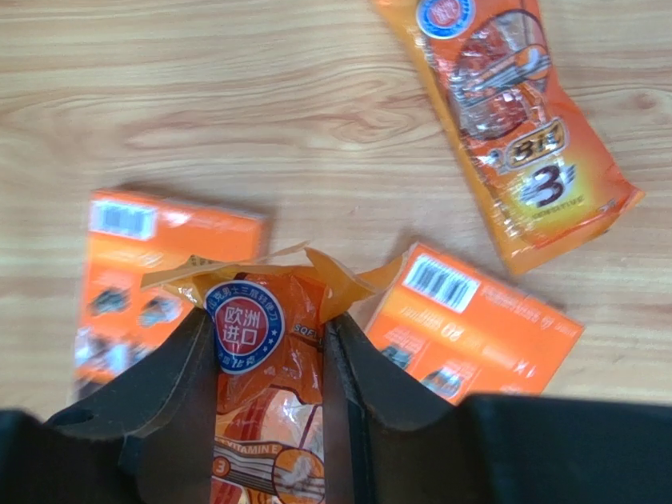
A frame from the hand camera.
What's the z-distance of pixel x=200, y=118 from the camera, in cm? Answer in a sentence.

The depth of pixel x=200, y=118 is 29.8 centimetres.

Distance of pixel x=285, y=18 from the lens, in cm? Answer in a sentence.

The distance between the lens and pixel x=285, y=18 is 28.8 centimetres.

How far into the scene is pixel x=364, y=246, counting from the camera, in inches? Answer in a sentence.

The depth of pixel x=364, y=246 is 12.1 inches.

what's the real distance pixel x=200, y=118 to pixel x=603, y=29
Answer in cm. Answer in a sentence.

distance from pixel x=200, y=118 to pixel x=603, y=29 is roughly 22.0 centimetres

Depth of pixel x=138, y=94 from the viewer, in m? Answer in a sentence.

The depth of pixel x=138, y=94 is 0.297 metres.

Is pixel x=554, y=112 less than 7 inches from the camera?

Nope

